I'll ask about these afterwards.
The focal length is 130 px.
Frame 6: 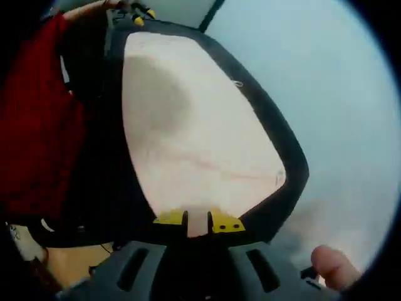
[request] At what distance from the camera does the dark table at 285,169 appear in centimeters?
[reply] 31.9 centimetres
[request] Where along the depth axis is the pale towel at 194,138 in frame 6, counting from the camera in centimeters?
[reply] 21.1 centimetres
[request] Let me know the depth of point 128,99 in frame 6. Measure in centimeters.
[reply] 18.4 centimetres
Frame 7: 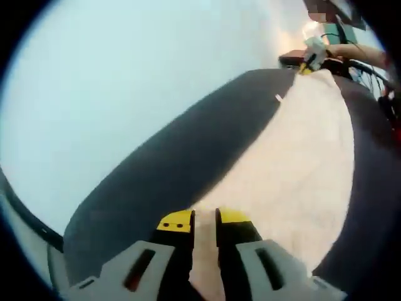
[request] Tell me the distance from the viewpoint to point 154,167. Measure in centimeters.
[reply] 26.3 centimetres
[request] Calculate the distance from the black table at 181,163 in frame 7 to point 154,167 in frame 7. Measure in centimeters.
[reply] 6.8 centimetres
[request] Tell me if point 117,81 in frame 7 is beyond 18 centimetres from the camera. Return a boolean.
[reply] True
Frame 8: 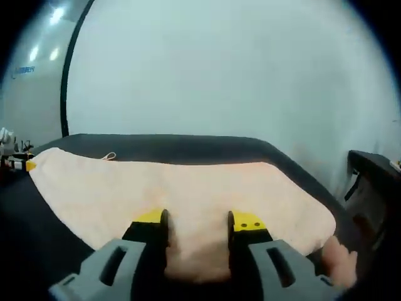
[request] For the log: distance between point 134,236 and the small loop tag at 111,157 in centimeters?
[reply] 25.4 centimetres
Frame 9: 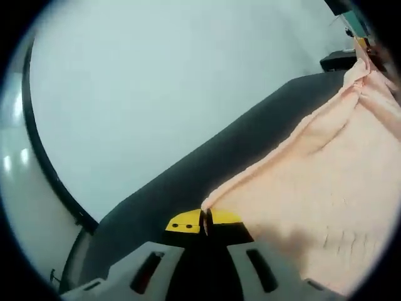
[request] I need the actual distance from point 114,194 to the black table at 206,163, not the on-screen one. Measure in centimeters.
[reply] 34.9 centimetres
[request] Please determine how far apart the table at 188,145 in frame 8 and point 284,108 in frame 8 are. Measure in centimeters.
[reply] 39.0 centimetres
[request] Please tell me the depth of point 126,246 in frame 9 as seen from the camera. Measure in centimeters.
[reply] 17.5 centimetres
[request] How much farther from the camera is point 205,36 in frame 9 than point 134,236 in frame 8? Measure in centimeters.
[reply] 31.1 centimetres
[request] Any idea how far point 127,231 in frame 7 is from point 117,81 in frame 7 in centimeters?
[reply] 36.1 centimetres
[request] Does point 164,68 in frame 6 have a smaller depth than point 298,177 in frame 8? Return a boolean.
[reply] False
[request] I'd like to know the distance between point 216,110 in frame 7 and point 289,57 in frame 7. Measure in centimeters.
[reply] 127.0 centimetres
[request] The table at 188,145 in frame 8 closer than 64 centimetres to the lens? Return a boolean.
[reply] True
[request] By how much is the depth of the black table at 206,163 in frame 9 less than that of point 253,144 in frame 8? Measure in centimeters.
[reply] 8.6 centimetres
